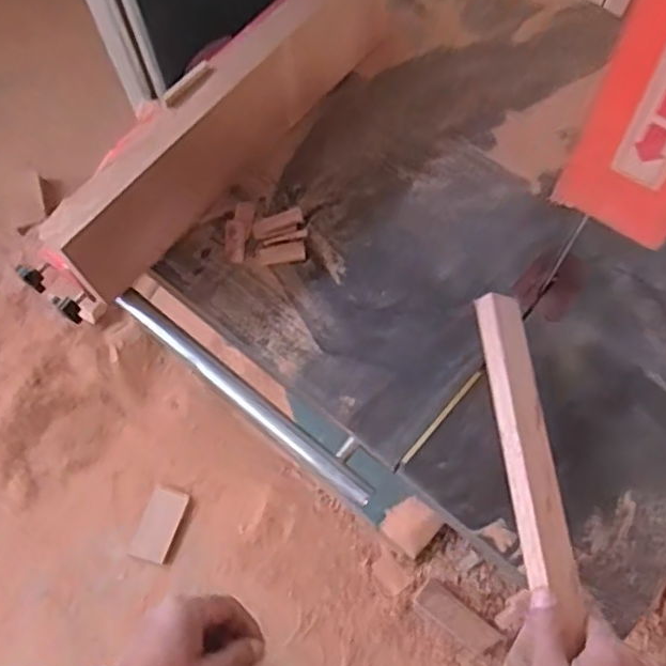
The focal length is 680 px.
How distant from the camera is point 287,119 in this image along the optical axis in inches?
28.58

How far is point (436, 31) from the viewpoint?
2.556 ft

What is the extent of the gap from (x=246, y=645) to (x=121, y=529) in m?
0.984

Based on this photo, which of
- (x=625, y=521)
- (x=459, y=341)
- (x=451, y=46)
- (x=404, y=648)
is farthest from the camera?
(x=404, y=648)

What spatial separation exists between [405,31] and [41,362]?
3.602 feet

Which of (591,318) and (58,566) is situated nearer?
(591,318)

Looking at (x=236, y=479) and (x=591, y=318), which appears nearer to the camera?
(x=591, y=318)

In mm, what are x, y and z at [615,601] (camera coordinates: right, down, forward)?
(232, 221, 555)

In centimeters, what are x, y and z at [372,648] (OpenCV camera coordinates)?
(7.7, 61.5, 131.0)

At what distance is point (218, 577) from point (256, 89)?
102.8 cm

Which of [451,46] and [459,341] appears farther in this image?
[451,46]

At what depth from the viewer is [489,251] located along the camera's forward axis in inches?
26.91

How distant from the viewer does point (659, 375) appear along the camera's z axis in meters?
0.624

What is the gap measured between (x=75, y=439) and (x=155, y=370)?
228 millimetres

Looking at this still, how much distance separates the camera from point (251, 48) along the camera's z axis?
63.8cm

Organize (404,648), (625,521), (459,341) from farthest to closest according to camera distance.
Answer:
1. (404,648)
2. (459,341)
3. (625,521)

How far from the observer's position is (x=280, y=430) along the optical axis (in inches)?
24.78

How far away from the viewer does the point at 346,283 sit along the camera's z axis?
0.673 m

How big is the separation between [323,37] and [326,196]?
5.89 inches

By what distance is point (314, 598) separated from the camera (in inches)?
52.38

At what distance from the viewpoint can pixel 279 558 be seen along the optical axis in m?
1.370

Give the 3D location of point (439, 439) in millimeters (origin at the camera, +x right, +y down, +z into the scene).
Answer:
(96, 96, 613)

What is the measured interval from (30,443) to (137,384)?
25.1cm
